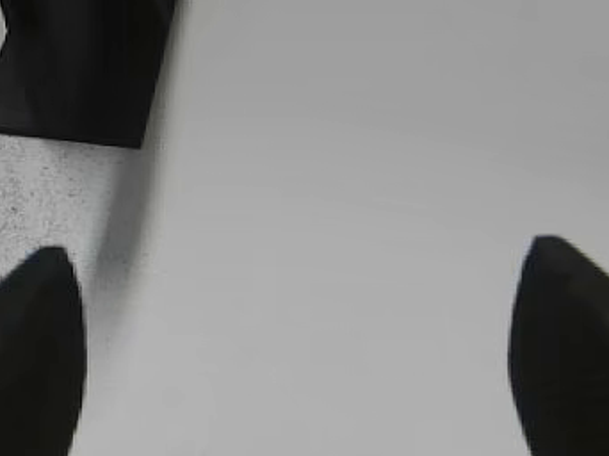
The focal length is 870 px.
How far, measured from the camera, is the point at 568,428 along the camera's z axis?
10.1 cm

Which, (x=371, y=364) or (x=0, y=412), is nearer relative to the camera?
(x=0, y=412)

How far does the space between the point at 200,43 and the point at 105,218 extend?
11.0 cm

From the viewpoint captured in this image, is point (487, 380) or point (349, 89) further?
point (349, 89)

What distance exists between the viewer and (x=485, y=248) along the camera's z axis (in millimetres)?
393

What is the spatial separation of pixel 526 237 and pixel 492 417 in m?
0.085

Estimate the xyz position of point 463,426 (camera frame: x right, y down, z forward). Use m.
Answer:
(0.062, 0.077, 0.353)

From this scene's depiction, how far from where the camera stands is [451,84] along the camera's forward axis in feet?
1.437

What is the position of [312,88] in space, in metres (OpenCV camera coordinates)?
(0.004, -0.070, 0.430)

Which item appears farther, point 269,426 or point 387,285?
point 387,285

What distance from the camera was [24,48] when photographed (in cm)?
34.9

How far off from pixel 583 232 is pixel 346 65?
0.141 m

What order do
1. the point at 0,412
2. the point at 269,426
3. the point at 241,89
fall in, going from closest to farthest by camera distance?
the point at 0,412 → the point at 269,426 → the point at 241,89

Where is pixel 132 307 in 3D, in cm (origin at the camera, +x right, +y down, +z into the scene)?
(-7.1, 3.2, 36.7)

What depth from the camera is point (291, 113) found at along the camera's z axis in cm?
42.1

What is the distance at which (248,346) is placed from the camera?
362mm

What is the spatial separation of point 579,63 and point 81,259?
0.887 ft

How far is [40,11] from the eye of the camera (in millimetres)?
331

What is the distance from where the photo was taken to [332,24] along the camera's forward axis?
45.2 centimetres

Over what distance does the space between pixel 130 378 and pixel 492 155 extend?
0.640 ft

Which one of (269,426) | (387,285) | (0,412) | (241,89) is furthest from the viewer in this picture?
(241,89)

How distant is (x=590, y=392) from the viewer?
9.6 cm

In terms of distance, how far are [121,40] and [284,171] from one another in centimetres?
10.9
